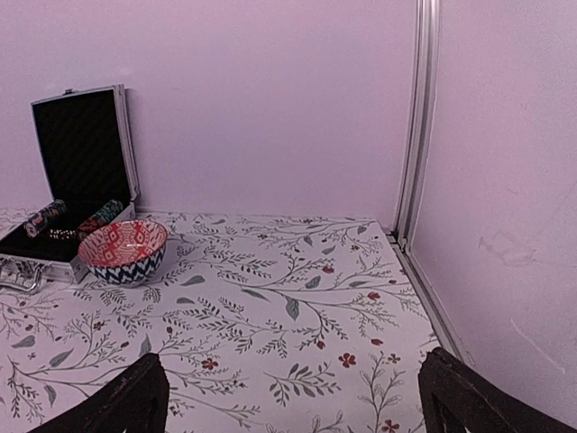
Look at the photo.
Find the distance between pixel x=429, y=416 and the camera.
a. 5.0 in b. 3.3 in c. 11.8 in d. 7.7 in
b
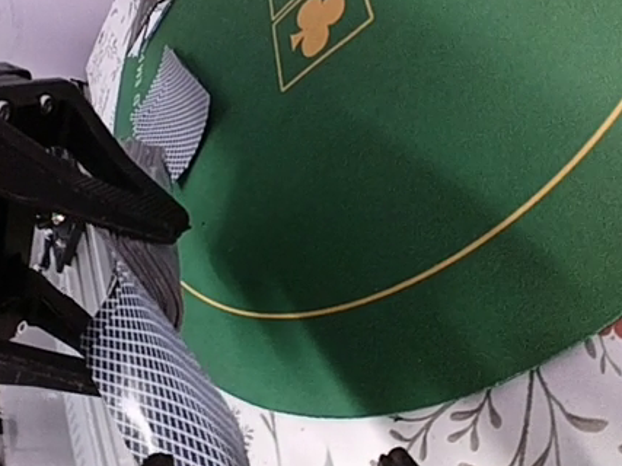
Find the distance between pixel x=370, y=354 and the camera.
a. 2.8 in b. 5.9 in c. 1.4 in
b
